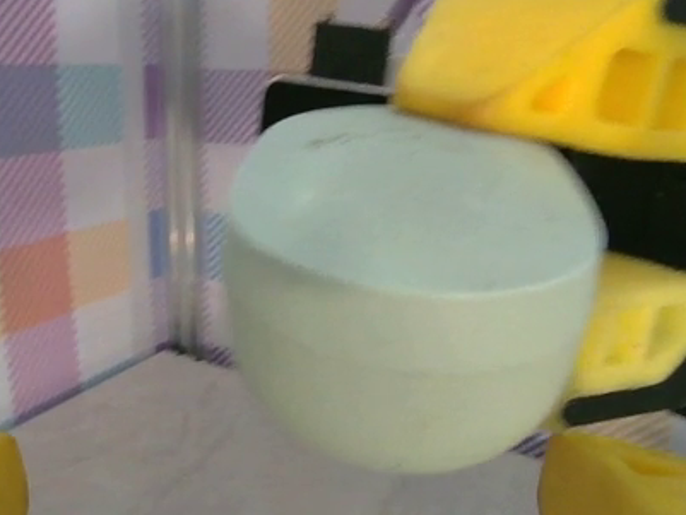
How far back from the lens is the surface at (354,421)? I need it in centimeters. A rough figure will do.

about 8 centimeters

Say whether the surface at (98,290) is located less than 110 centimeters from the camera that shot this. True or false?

true

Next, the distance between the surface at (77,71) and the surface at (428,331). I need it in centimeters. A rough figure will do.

about 70 centimeters

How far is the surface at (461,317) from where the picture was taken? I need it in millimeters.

about 74 millimeters

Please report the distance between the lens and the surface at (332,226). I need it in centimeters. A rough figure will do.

about 8 centimeters

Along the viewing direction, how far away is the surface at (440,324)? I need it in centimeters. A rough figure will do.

about 7 centimeters

